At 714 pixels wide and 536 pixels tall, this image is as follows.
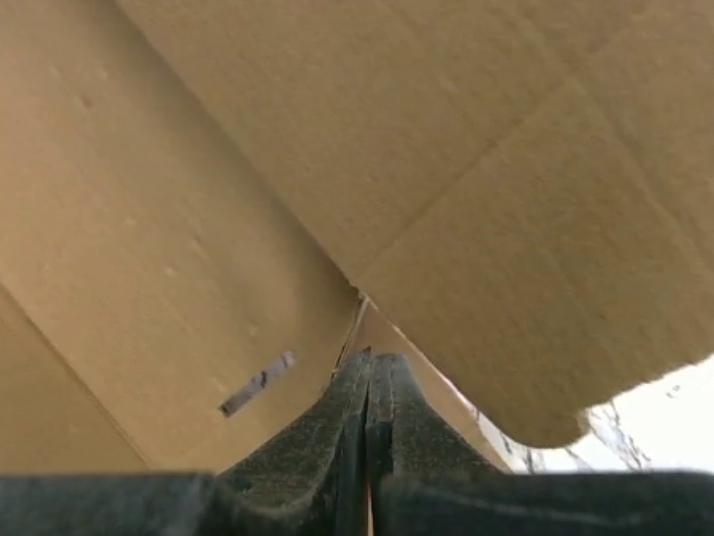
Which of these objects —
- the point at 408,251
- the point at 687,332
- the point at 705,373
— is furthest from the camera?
the point at 705,373

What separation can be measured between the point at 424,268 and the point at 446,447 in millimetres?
37

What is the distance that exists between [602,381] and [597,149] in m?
0.038

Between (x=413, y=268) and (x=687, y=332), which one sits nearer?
(x=687, y=332)

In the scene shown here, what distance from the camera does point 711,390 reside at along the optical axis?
0.254m

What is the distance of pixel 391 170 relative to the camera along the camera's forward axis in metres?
0.111

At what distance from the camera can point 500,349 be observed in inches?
4.27

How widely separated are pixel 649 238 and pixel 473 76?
3.6 centimetres

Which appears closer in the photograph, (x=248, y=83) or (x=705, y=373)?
(x=248, y=83)

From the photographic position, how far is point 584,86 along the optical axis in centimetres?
8.7

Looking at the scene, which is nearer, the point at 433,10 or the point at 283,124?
the point at 433,10

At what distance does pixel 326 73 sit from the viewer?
112 mm

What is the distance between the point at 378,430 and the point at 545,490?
0.210 ft

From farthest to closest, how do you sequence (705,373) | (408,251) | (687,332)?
1. (705,373)
2. (408,251)
3. (687,332)

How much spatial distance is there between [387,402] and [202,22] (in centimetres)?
8.0

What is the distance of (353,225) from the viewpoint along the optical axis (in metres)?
0.120

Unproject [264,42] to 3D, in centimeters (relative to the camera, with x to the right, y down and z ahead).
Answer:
(-1.7, -4.2, 11.7)

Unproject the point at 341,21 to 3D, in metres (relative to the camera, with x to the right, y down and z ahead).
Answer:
(-0.002, -0.042, 0.107)

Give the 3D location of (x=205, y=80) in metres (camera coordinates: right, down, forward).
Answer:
(-0.030, -0.038, 0.128)

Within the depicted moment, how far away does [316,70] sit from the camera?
0.113 metres

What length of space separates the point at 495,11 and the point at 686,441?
22.1 cm

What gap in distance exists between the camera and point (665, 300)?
8.8 centimetres

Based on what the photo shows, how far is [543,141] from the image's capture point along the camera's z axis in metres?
0.093
